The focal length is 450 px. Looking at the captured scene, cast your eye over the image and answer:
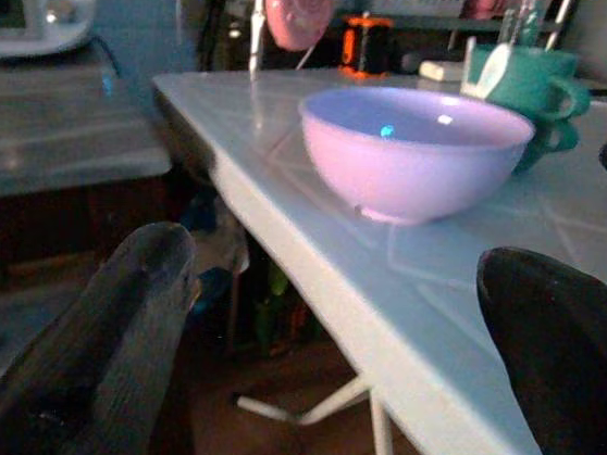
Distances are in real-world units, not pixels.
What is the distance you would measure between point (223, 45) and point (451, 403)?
2.563 feet

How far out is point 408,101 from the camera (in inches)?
13.18

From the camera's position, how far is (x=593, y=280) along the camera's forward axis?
0.251ft

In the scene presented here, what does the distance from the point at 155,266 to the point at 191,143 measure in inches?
15.99

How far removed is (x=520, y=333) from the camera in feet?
0.268

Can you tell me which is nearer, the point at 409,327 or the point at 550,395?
the point at 550,395

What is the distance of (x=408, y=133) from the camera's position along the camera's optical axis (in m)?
0.328

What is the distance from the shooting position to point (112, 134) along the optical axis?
1.284 ft

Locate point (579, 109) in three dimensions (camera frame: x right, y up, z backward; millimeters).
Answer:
(191, 82, -297)

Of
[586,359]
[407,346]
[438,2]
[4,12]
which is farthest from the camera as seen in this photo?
[438,2]

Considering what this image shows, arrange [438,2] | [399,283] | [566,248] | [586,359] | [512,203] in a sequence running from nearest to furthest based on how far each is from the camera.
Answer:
[586,359], [399,283], [566,248], [512,203], [438,2]

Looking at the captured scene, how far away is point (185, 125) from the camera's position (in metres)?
0.472

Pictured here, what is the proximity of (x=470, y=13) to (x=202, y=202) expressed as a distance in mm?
647

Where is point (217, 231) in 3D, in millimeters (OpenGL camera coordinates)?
(-163, -8, -826)

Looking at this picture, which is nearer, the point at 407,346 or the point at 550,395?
the point at 550,395

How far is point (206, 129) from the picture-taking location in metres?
0.427

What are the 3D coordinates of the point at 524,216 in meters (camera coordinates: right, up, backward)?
(0.151, 0.007, -0.295)

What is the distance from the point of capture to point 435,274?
0.232 meters

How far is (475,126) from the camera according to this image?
0.309 metres

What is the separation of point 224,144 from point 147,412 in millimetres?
338

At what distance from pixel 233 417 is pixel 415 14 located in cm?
88.7

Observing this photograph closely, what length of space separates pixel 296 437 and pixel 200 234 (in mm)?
475

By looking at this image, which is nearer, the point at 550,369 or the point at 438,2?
the point at 550,369
